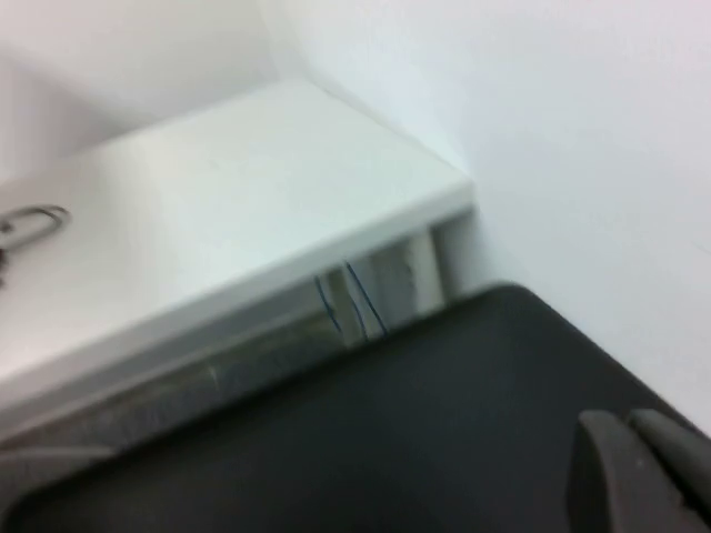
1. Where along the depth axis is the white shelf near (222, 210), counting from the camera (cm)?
Roughly 92 centimeters.
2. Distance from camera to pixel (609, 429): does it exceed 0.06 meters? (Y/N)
Y.
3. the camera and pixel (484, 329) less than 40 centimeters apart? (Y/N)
N.
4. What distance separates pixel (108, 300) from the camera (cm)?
About 79 centimeters.
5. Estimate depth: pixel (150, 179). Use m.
1.06 meters from the camera.
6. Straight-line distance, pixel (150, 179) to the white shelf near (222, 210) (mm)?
It's about 208 millimeters.
